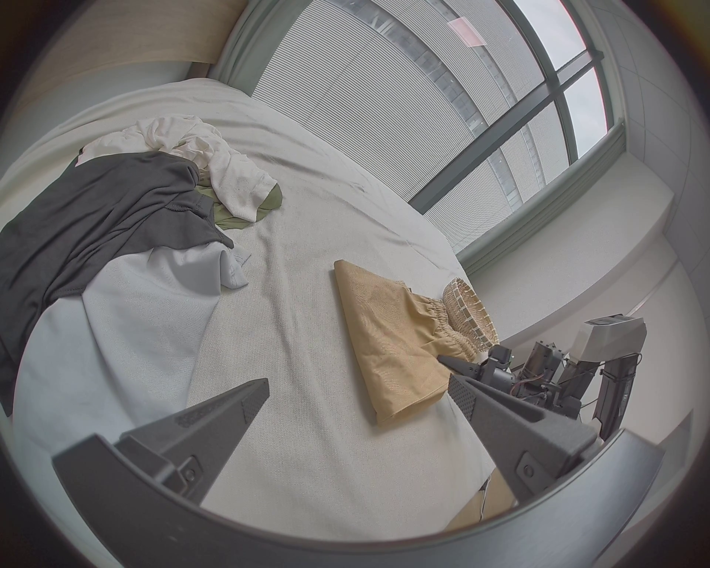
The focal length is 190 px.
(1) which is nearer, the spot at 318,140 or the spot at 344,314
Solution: The spot at 344,314
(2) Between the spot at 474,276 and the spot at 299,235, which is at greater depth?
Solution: The spot at 474,276
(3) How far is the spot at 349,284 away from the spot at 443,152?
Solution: 1.393 m
